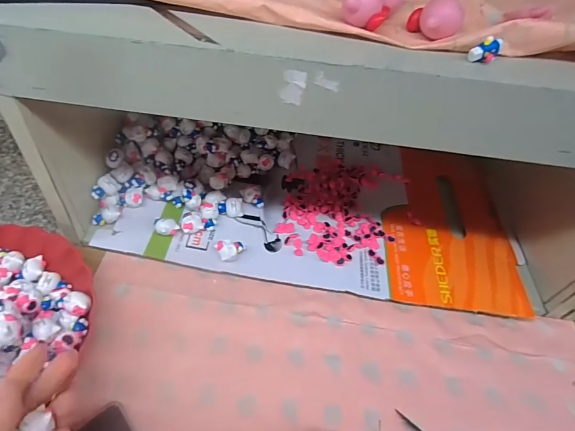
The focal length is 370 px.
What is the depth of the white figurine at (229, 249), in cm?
45.0
